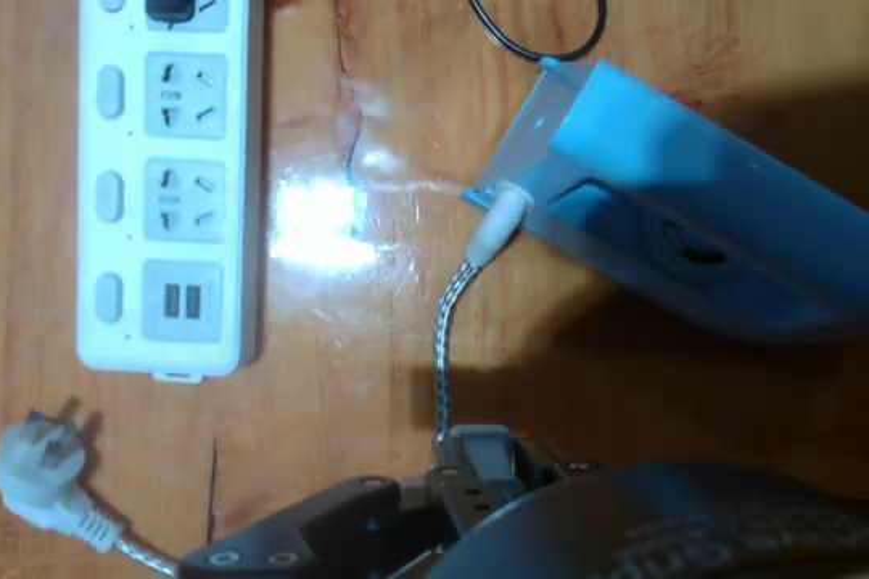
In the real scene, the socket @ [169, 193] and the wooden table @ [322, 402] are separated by 0.115 metres, point to point.
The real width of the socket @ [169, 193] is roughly 0.032 metres.
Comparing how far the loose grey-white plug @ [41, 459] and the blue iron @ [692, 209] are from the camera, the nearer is the blue iron.
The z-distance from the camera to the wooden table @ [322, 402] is 0.334 metres.
